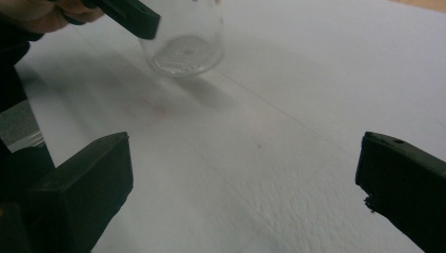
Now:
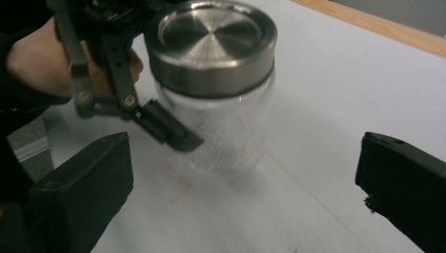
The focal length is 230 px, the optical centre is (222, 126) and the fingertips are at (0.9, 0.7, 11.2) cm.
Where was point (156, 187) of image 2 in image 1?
[133, 116]
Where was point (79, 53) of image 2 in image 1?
out of view
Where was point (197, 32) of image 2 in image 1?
out of view
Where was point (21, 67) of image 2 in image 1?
out of view
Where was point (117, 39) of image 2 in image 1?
out of view
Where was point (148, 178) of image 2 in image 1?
[126, 111]
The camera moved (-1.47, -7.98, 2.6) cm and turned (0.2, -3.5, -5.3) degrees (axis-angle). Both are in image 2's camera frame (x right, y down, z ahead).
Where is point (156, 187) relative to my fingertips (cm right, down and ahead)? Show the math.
In image 1: (133, 116)
Lens distortion: small
Corrected for the turn = (133, 116) rotated by (-0.2, 3.5, 5.3) degrees = (150, 110)
Disparity in y = 110 - 187 = -77 px
Pixels from centre = 110 - 126 = -16 px
Depth = (focal length * move down - pixels from centre * move ahead) / disparity = (230 * (-7.98) - (-16) * 2.6) / (-77) = (-1835.4 - (-41.6)) / (-77) = -1793.8 / (-77) = 23.3 cm
Right of the camera = (x - centre x) * depth / focal length = (156 - 222) * 23.3 / 230 = -6.7 cm
Down from the camera = (y - centre y) * depth / focal length = (187 - 126) * 23.3 / 230 = 6.2 cm
From the fingertips = (right, down, depth) - fingertips = (-6.7, 6.2, 23.3) - (0.9, 0.7, 11.2) = (-7.6, 5.5, 12.1) cm
Would the fingertips close on that exact spot? no
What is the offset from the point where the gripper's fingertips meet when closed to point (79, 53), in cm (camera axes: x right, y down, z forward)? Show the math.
In image 1: out of view, so can't triangulate
Estimated depth: about 12.0 cm
Right of the camera: about -7.6 cm
Down from the camera: about -3.9 cm
From the fingertips = (right, down, depth) - fingertips = (-7.6, -3.9, 12.0) - (0.9, 0.7, 11.2) = (-8.5, -4.6, 0.8) cm
Would the fingertips close on that exact spot? no
